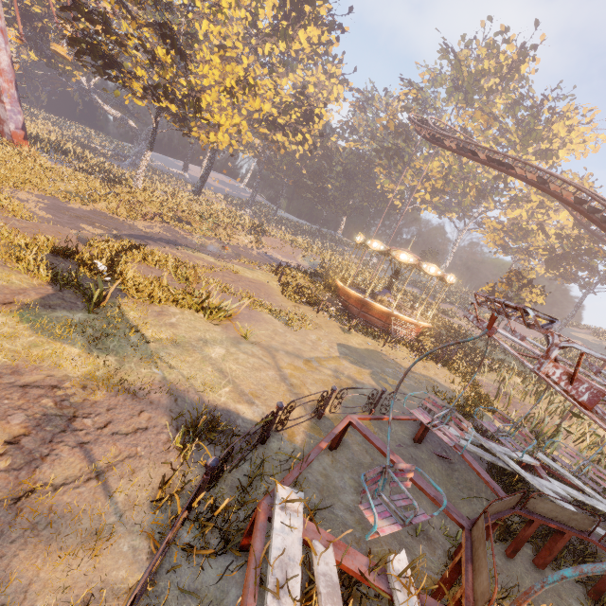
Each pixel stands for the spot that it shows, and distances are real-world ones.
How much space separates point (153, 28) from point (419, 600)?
33.0m

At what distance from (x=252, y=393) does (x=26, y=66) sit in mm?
89340

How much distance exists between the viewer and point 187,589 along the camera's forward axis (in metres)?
3.23

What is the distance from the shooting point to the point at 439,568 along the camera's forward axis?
515 centimetres

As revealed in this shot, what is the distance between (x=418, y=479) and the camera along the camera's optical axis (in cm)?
546

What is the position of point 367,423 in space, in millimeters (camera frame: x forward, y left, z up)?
(8359, -1789, -3331)

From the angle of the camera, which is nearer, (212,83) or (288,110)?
(212,83)

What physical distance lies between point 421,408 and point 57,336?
7810 mm

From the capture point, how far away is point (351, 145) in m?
62.4

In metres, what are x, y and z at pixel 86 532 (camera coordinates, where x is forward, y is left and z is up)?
(3.30, 2.36, -2.50)

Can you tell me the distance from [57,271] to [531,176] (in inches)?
1023

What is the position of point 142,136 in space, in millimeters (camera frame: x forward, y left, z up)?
(64750, 34297, 35511)

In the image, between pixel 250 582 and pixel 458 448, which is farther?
pixel 458 448

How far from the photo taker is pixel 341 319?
57.5 feet

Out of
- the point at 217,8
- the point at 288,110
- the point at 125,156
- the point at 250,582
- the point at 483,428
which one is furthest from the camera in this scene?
the point at 125,156

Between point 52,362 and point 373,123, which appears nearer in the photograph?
point 52,362

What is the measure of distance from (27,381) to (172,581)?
12.8 ft

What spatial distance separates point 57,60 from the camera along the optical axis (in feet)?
137

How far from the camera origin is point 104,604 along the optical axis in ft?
9.34

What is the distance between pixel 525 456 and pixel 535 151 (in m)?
55.5

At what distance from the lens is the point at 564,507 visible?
19.3 feet

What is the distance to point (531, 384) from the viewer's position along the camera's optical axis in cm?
2028

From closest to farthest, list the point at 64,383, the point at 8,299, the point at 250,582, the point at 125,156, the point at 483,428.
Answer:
the point at 250,582 < the point at 64,383 < the point at 8,299 < the point at 483,428 < the point at 125,156
